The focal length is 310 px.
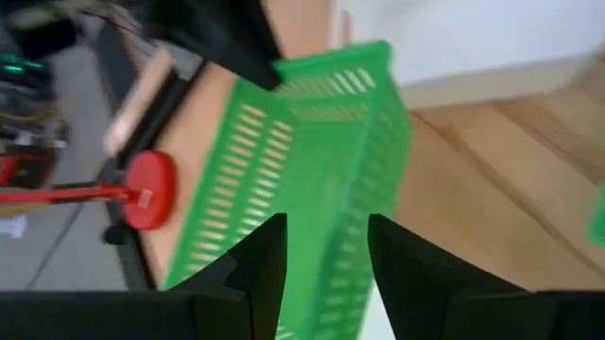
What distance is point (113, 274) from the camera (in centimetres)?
235.5

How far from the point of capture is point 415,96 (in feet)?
0.879

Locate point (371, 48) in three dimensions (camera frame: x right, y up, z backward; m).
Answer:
(0.027, 0.051, -0.124)

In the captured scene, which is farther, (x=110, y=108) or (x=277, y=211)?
(x=110, y=108)

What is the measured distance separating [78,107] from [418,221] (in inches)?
159.65

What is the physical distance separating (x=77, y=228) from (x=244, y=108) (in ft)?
11.508

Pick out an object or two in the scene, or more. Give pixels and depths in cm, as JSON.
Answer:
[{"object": "wall", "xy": [492, 38], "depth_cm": 27.2}]

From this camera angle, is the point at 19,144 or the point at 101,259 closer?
the point at 101,259

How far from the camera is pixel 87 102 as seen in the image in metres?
3.186

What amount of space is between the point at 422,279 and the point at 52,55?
190mm

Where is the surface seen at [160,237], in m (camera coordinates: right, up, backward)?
(-0.258, -0.116, -0.544)

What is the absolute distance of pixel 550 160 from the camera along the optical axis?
9.34 inches

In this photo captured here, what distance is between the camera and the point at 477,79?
8.80 inches

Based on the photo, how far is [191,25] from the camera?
16.3 cm

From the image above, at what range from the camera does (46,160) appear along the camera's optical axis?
3501 mm

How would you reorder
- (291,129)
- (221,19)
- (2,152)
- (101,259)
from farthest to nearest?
1. (2,152)
2. (101,259)
3. (291,129)
4. (221,19)

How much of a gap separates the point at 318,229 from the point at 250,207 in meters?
0.047

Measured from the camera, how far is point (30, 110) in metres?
3.851
